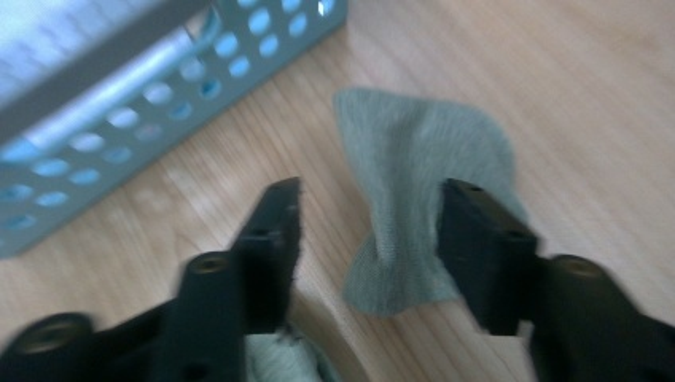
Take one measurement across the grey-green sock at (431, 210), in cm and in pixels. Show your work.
Real size ≈ 8.2 cm
Edge pixels: (426, 101), (436, 300)
Size in pixels = sqrt((436 - 426)^2 + (300 - 101)^2) = 199 px
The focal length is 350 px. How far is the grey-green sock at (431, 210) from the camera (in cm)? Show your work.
Depth = focal length * real size / size in pixels = 350 * 8.2 / 199 = 14.4 cm
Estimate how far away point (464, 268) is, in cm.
8.6
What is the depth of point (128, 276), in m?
0.15
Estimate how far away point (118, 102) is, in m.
0.11
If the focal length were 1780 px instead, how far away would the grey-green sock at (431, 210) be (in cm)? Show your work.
Depth = focal length * real size / size in pixels = 1780 * 8.2 / 199 = 73.3 cm
